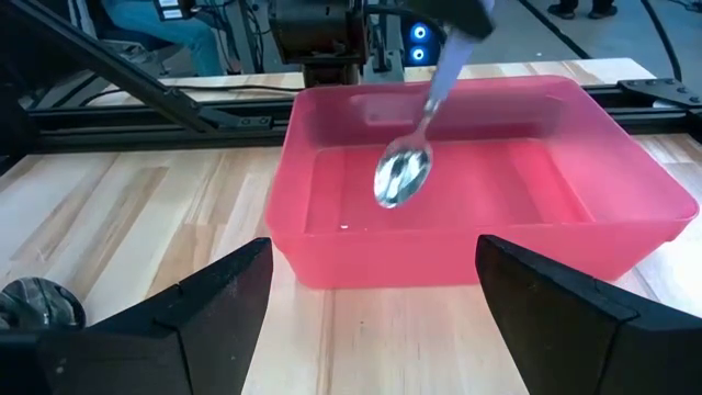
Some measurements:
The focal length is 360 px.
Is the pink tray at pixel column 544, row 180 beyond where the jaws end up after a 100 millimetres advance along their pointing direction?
Yes
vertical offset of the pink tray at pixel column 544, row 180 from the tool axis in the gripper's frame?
Down 45 millimetres
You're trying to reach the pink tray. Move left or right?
right
